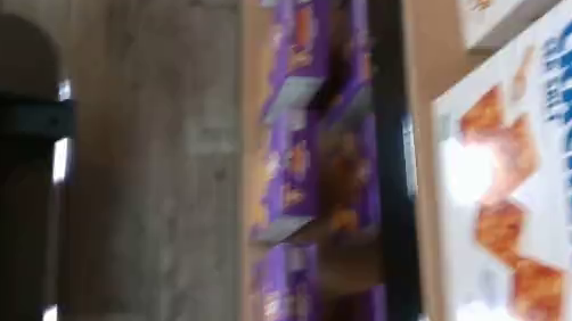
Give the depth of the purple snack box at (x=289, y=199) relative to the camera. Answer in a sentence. The purple snack box at (x=289, y=199) appears at a camera distance of 83.5 centimetres.
